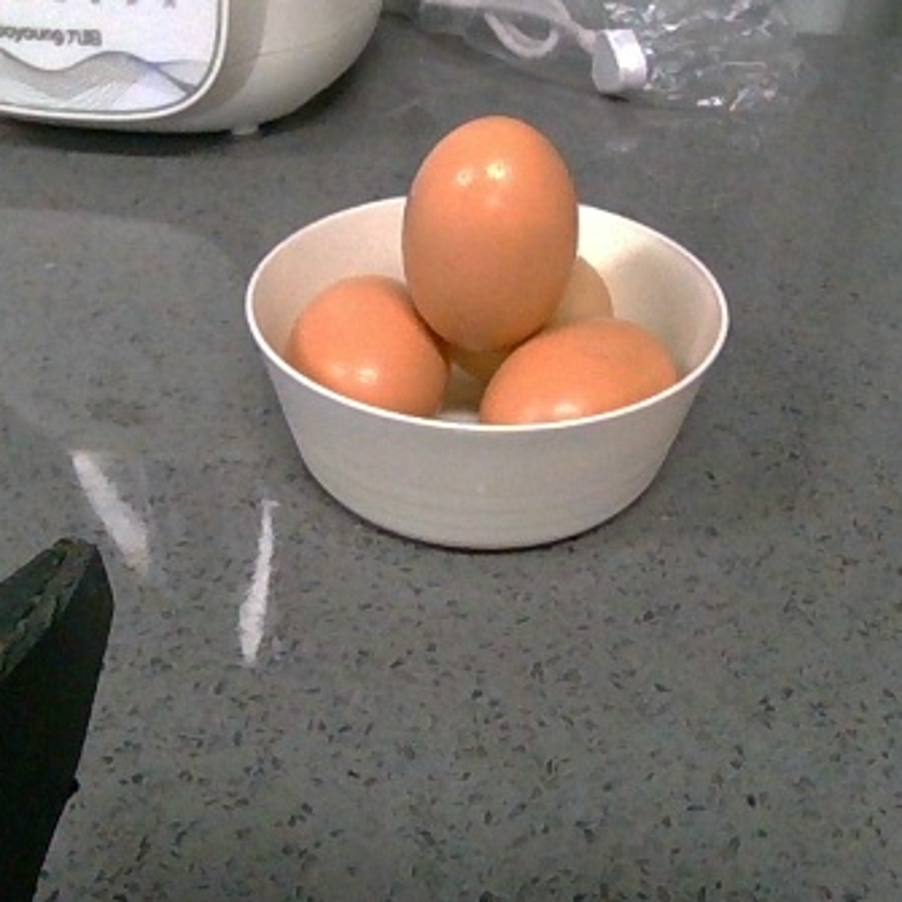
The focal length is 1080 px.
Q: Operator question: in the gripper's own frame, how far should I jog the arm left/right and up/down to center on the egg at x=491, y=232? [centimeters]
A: 0.4 cm to the right, 3.3 cm down
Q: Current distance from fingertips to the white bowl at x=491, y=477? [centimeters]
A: 12.9 cm
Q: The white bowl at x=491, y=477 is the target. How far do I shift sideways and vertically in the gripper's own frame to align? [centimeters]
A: 0.3 cm to the right, 7.1 cm down
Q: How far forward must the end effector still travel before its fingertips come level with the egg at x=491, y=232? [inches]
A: 5.8 in
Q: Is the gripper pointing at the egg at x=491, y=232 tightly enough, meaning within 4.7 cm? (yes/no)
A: yes
